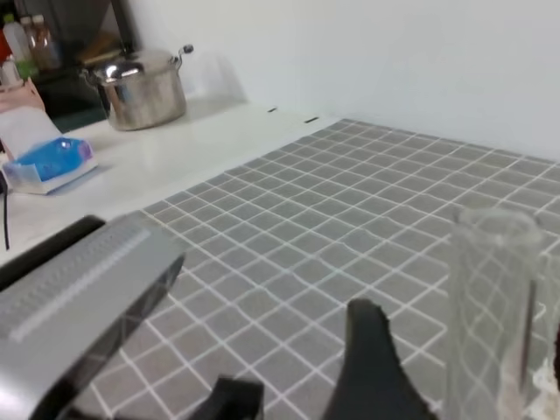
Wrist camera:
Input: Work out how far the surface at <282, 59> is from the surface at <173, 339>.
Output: 29.3 inches.
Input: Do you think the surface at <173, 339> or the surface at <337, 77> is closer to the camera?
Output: The surface at <173, 339>.
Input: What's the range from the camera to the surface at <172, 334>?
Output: 20.6 inches.
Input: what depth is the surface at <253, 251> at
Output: 25.2 inches.
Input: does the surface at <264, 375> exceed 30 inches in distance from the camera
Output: No.
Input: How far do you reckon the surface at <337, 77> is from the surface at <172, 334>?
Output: 25.5 inches.
